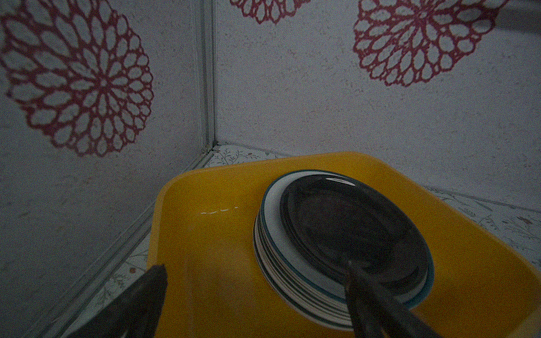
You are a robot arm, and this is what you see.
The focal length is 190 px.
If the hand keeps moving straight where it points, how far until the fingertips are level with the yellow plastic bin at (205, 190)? Roughly 16.5 centimeters
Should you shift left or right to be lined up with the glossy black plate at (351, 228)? Right
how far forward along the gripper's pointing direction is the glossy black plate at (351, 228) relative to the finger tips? Roughly 10.4 centimeters
